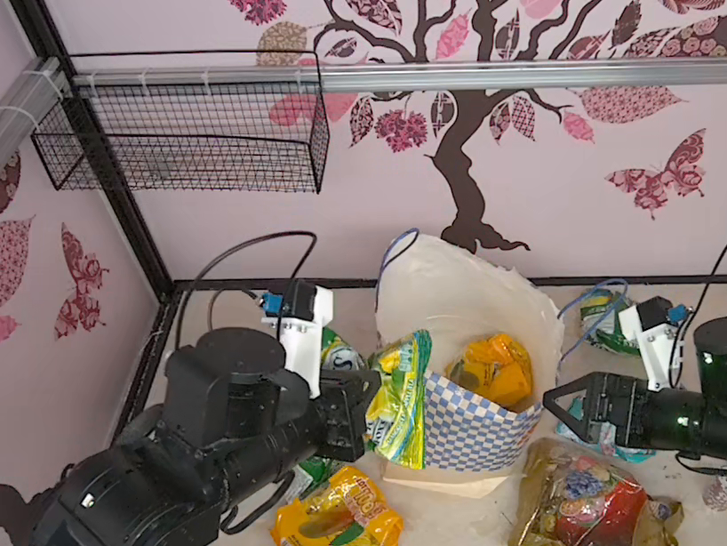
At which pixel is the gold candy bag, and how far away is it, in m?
(578, 508), 0.877 m
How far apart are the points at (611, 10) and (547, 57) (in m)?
0.105
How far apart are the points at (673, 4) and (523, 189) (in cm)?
36.3
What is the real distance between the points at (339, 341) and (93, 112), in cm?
62.5
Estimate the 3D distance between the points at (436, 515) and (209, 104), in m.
0.690
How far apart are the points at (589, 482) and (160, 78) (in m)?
0.828
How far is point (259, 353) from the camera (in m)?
0.420
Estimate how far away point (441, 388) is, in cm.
78.6
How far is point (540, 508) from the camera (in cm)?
87.1
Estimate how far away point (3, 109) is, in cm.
81.1
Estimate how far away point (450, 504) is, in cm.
95.2
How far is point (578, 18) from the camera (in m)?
0.901
